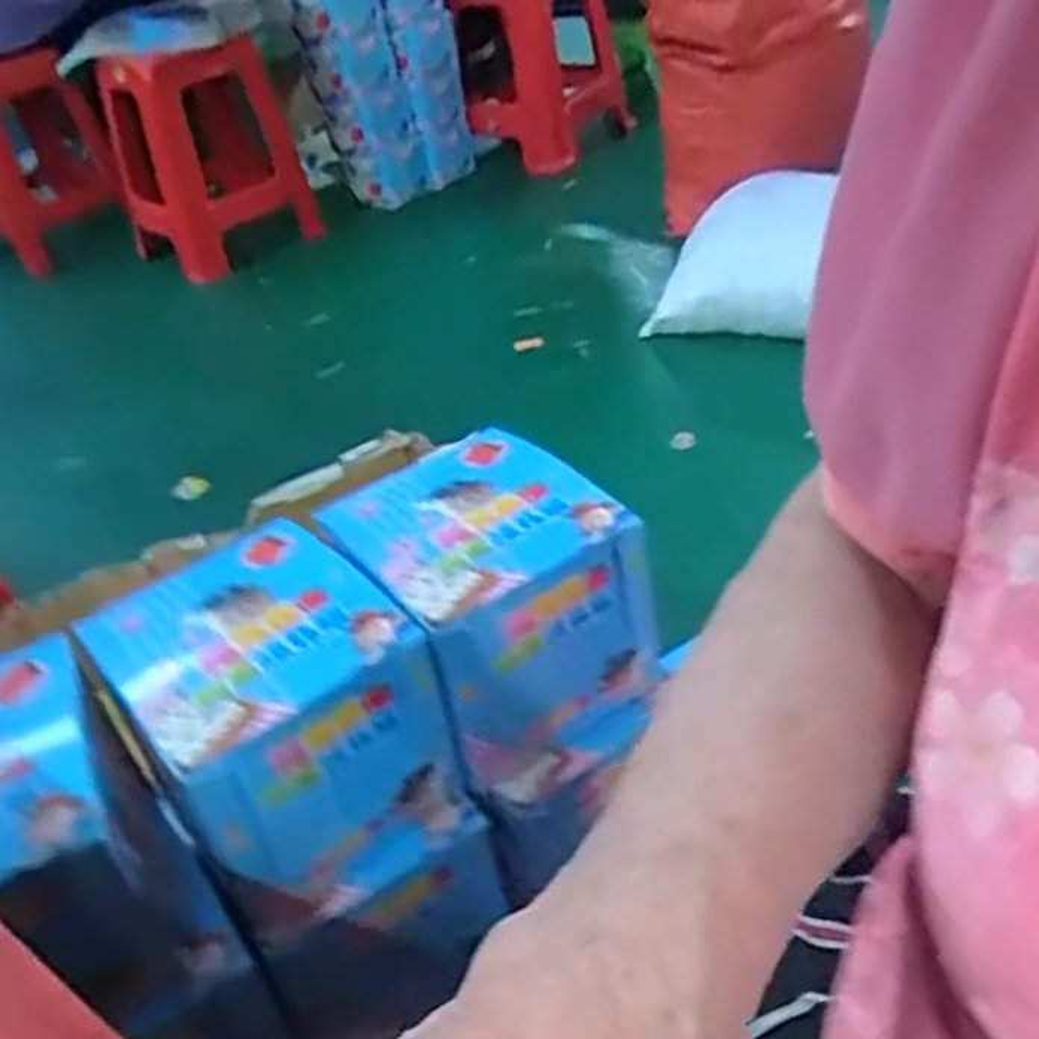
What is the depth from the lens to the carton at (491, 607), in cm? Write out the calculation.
Edge pixels: (423, 455), (607, 763)
True span parallel to the image plane ≈ 23.2 cm
Span in pixels = √((607 − 423)² + (763 − 455)²) = 359 px
Focal length ≈ 1060 px
Distance from the camera = focal length × true span ÷ span in pixels = 1060 × 23.2 ÷ 359 = 68.5 cm
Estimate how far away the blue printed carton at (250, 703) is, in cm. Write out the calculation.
Edge pixels: (204, 557), (399, 879)
True span parallel to the image plane ≈ 22.3 cm
Span in pixels = √((399 − 204)² + (879 − 557)²) = 376 px
Distance from the camera = focal length × true span ÷ span in pixels = 1060 × 22.3 ÷ 376 = 62.9 cm
